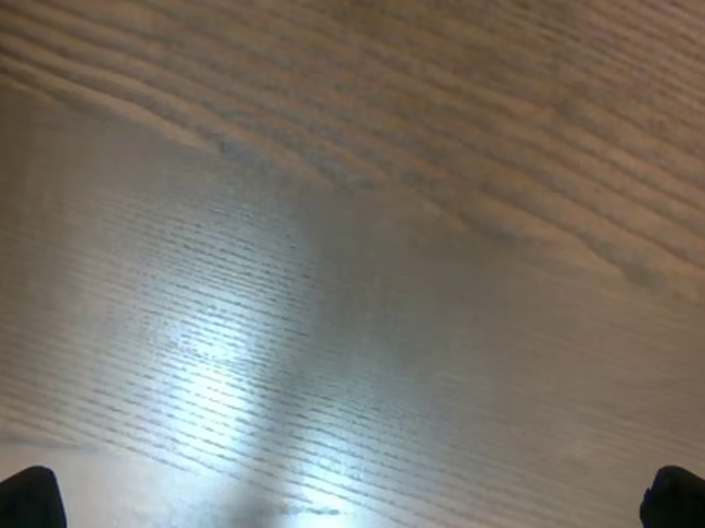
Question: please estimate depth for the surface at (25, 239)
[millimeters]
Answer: roughly 296 mm

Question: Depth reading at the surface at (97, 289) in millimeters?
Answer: roughly 305 mm

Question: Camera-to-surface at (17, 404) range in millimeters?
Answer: roughly 319 mm

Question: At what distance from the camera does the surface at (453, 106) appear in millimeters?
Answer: roughly 294 mm

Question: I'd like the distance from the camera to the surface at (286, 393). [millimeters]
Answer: roughly 327 mm

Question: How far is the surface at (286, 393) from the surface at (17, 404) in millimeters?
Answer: roughly 145 mm

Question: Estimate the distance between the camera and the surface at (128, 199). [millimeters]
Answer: roughly 295 mm

